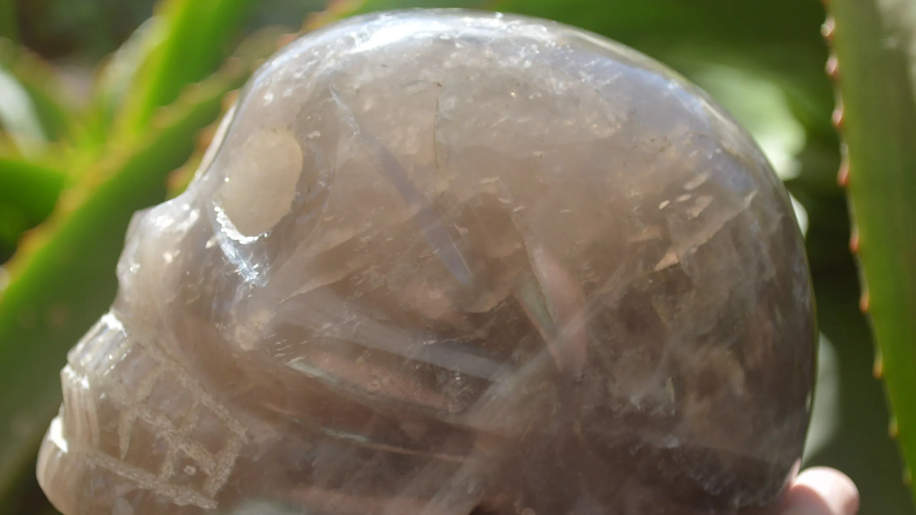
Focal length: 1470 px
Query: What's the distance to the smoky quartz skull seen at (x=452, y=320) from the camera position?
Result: 30.0 centimetres
